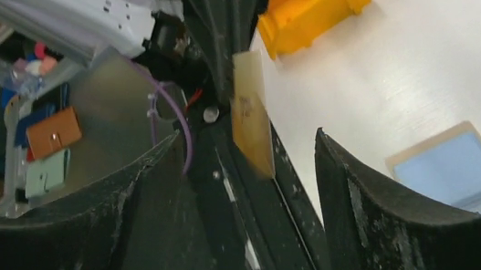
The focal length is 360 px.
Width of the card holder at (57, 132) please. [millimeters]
109 mm
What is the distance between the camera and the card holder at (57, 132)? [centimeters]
74 cm
